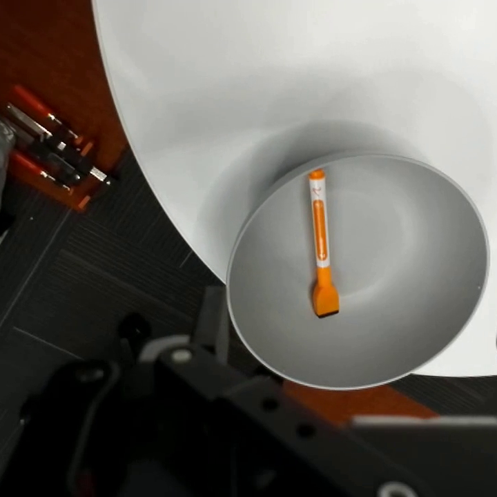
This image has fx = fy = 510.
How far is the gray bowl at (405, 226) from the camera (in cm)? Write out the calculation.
Actual span ~ 16.6 cm
Opposite edges: (357, 155), (357, 388)
Span in pixels = 388 - 155 = 233 px
Distance from the camera = focal length * actual span / span in pixels = 510 * 16.6 / 233 = 36.3 cm
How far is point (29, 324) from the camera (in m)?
1.230
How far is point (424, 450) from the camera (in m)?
0.089
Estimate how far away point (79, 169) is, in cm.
106.0
